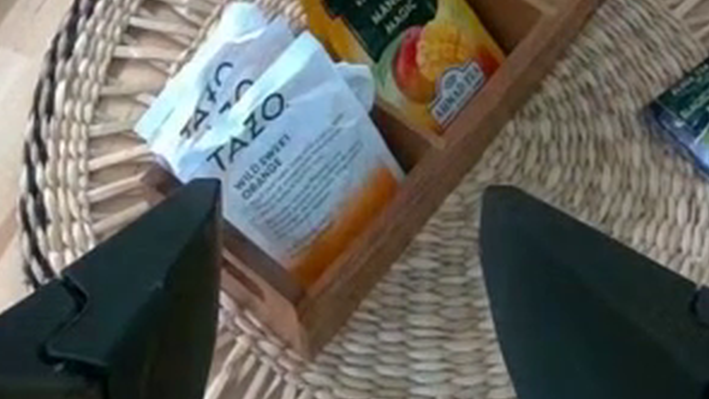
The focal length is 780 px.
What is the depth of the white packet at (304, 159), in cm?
28.1
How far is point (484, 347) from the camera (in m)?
0.290
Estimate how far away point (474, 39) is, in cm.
32.5
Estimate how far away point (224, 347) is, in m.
0.295
